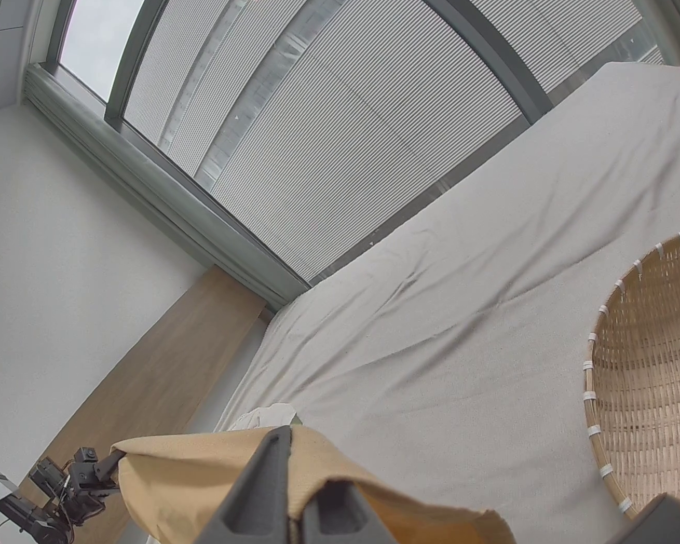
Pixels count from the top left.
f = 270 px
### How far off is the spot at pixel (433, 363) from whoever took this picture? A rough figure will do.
453 mm

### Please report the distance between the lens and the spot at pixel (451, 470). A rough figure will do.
286 mm

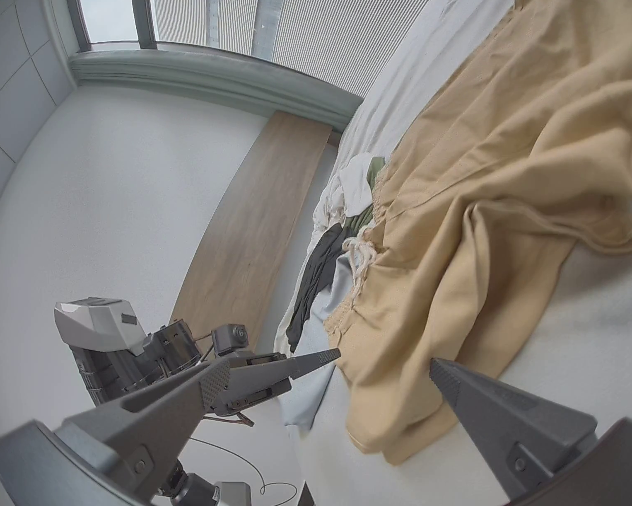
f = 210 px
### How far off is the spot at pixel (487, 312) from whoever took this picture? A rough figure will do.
108 mm

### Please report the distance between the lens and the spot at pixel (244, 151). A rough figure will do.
1145 mm

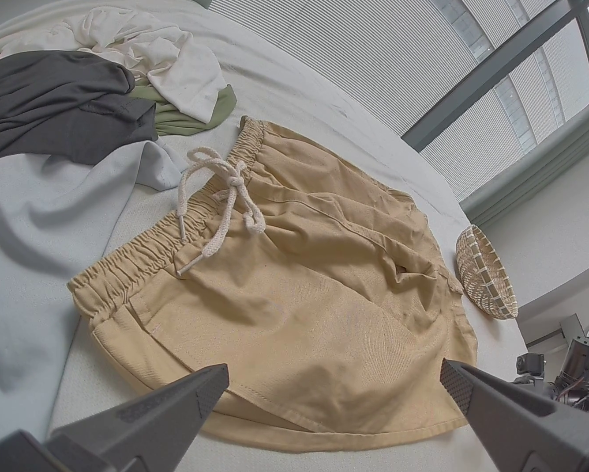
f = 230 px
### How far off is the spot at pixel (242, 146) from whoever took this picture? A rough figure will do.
254 mm

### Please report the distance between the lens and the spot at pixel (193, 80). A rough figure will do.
265 mm

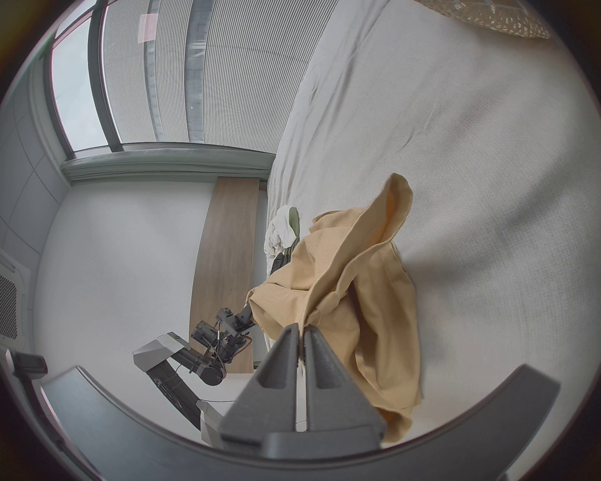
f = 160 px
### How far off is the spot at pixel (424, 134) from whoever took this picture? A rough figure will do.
129 mm

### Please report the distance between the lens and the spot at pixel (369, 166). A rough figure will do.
221 mm

